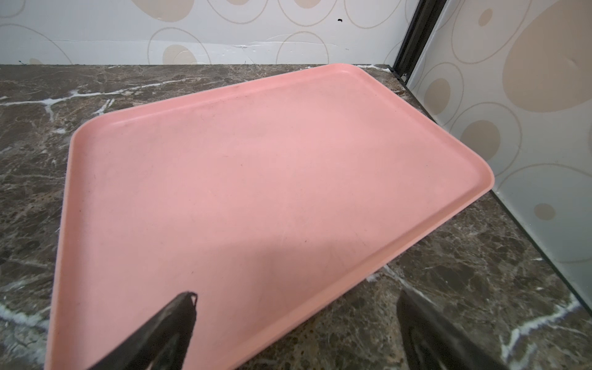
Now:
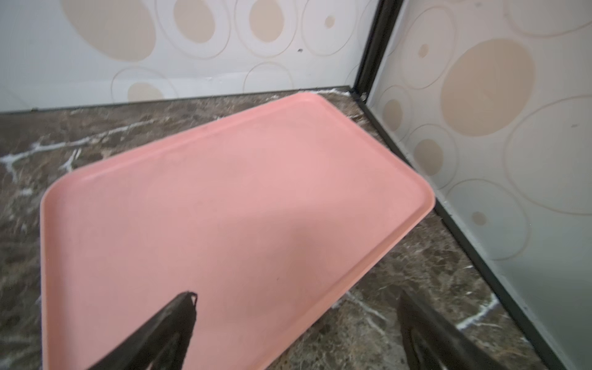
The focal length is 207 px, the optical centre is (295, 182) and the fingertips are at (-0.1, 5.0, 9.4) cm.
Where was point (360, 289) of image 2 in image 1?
[401, 266]
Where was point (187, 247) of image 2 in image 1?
[209, 197]
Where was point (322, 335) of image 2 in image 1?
[356, 308]
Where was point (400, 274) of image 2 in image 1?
[449, 256]
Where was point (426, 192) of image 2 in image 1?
[483, 172]
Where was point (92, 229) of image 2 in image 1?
[116, 169]
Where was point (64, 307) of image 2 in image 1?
[81, 239]
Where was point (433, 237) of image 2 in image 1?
[491, 222]
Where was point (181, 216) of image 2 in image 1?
[206, 167]
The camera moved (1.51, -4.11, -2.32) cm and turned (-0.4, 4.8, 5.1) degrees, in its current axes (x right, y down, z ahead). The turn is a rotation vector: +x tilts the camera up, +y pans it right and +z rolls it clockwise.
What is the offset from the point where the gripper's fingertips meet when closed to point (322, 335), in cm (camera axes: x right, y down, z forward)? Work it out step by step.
Same point in image 1: (356, 308)
Lens distortion: small, but non-square pixels can throw off triangulation
Depth by eye: about 17.6 cm
Right of the camera: about 2.3 cm
Down from the camera: about 12.1 cm
From the fingertips = (right, down, depth) - fingertips = (2.3, 12.1, 17.6) - (-0.1, 5.0, 9.4) = (2.4, 7.1, 8.2) cm
Between the fingers? no
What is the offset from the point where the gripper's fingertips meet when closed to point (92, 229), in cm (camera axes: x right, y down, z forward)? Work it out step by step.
Same point in image 1: (116, 169)
Lens distortion: small, but non-square pixels can throw off triangulation
Depth by eye: about 21.0 cm
Right of the camera: about -20.7 cm
Down from the camera: about 4.5 cm
From the fingertips = (right, down, depth) - fingertips = (-20.7, 4.5, 21.0) - (-0.1, 5.0, 9.4) = (-20.6, -0.5, 11.6) cm
Between the fingers? no
